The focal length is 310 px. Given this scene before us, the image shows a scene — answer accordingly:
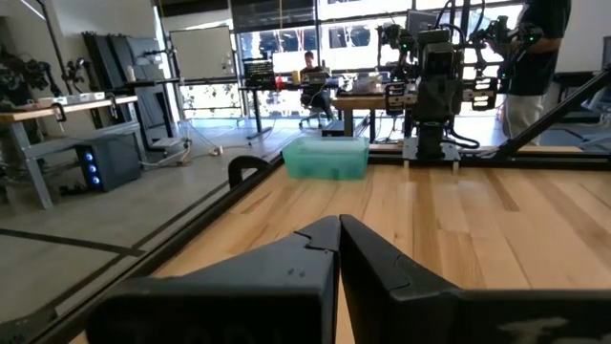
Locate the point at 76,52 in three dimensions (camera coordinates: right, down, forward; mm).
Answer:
(-2781, -1478, 3673)

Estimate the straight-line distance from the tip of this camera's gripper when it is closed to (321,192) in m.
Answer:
0.51

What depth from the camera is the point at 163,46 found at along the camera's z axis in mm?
4401

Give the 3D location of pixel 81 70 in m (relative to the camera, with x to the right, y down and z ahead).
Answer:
(-2.568, -1.189, 3.464)

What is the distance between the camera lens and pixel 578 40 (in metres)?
3.46

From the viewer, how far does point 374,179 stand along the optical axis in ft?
2.20

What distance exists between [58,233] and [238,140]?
262.0cm

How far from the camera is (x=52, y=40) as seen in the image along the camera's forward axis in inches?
133.73

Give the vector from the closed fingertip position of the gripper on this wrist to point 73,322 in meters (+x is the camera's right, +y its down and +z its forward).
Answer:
(-0.253, 0.133, 0.207)

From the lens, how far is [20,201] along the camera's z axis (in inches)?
121.28

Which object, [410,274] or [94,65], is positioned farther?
[94,65]

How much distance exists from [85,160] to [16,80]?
0.85 metres

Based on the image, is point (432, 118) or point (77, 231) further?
point (77, 231)

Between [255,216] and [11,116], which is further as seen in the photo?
[11,116]

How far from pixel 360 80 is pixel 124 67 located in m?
3.14

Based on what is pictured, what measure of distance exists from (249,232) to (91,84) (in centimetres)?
411.7

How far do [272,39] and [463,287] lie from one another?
4.80 meters

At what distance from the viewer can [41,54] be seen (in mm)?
3518

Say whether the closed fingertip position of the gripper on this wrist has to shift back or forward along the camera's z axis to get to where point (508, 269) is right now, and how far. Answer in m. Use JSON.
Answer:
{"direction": "forward", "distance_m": 0.256}

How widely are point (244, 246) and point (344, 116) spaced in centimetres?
180.6

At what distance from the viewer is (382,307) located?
0.06 m

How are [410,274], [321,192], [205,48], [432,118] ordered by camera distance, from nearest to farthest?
[410,274]
[321,192]
[432,118]
[205,48]

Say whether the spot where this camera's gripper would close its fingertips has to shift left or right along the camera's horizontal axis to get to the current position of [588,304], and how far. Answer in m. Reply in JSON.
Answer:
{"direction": "right", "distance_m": 0.021}

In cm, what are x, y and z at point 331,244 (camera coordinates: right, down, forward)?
(0.6, 1.8, 8.1)

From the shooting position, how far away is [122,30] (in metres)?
4.16

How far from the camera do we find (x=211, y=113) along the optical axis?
5.16 m

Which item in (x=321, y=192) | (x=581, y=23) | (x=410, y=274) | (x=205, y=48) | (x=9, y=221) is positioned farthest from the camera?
(x=205, y=48)
